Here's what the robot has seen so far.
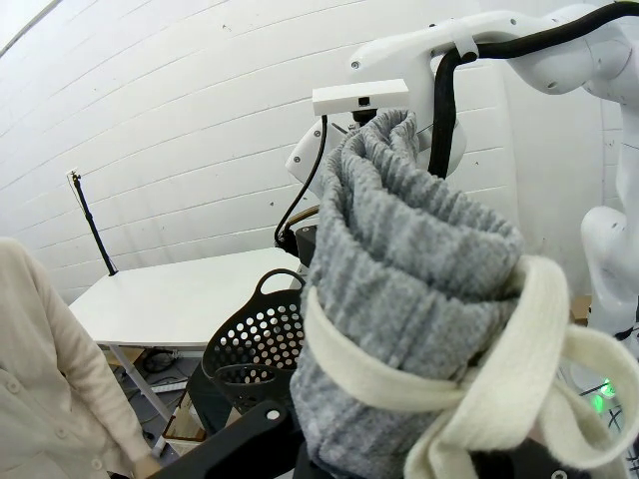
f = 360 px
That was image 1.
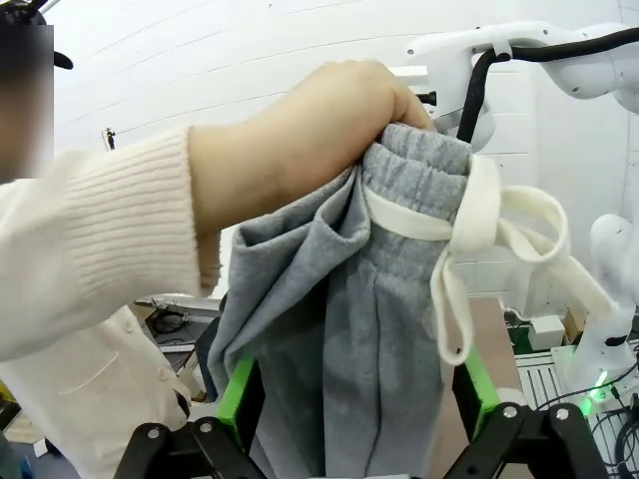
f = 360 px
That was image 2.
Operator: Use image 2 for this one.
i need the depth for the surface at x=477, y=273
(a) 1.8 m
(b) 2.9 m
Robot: a
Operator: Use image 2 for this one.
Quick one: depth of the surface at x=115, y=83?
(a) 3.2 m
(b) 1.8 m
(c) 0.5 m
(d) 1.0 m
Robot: b
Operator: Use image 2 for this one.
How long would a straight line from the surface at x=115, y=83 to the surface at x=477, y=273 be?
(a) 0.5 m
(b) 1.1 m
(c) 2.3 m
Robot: c
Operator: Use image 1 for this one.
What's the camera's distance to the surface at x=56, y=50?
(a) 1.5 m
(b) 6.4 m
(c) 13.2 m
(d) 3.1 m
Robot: a
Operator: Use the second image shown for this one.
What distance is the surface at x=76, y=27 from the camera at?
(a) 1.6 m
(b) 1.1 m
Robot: a
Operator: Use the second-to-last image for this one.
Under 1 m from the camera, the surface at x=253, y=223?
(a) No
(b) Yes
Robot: a
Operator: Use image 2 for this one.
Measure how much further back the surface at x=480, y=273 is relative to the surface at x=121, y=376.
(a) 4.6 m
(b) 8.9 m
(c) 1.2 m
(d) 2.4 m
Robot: c
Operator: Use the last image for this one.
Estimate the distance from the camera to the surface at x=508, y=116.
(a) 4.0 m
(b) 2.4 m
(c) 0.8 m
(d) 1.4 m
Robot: d
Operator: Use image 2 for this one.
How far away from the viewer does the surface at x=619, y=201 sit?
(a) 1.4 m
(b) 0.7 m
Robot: a
